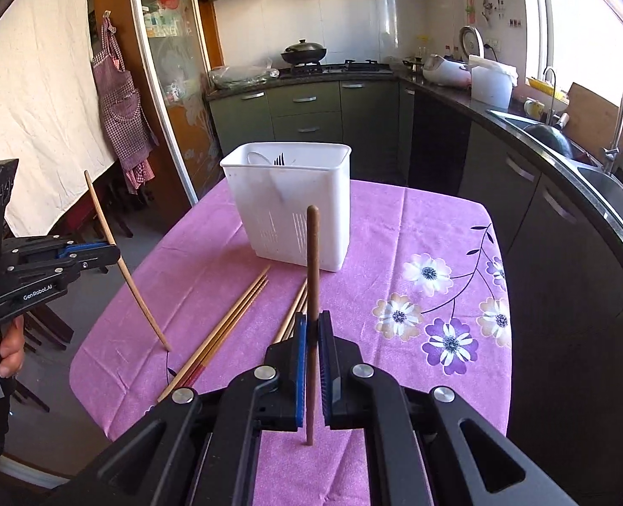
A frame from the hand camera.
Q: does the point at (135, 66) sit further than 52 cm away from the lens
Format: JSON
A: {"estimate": true}
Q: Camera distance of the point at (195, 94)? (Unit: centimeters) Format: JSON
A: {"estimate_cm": 132.1}
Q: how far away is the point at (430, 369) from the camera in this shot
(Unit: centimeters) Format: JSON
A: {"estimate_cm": 23.9}
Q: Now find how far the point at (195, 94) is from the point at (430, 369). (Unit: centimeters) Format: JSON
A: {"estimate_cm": 178.6}
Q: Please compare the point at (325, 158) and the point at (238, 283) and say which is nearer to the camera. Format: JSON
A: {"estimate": "point at (325, 158)"}
